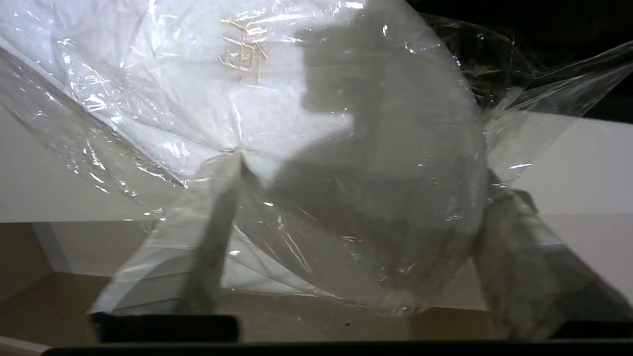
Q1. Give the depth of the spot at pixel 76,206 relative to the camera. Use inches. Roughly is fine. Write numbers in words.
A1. Twenty-one inches.

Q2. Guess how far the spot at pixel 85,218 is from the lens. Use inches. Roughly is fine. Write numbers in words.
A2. Twenty-one inches.

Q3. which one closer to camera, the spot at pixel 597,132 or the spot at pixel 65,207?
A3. The spot at pixel 597,132.

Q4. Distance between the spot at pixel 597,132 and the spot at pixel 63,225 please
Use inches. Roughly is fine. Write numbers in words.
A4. Thirty inches.

